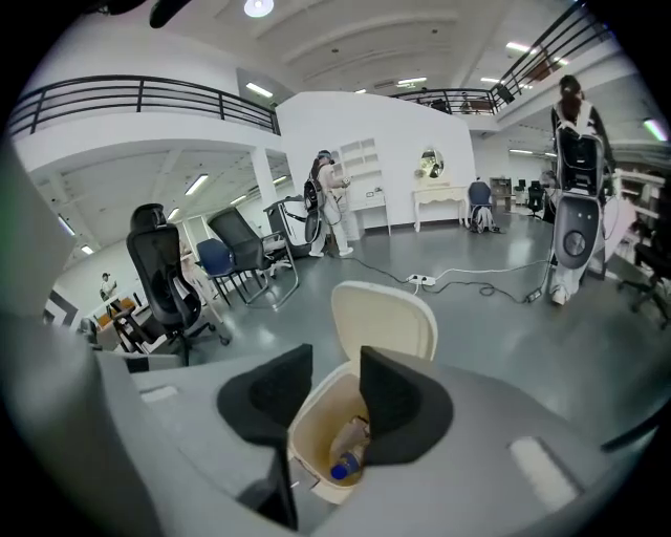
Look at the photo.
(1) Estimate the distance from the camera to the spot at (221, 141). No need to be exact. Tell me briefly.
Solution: Looks like 6 ft.
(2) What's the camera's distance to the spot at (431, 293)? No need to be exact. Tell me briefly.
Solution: Depth: 4 ft.
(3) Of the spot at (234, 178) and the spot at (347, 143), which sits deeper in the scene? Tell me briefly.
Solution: The spot at (234, 178) is deeper.
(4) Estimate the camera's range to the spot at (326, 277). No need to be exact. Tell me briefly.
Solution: 6 ft, roughly.
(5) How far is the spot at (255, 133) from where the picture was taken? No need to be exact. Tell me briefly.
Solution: Maybe 8 ft.
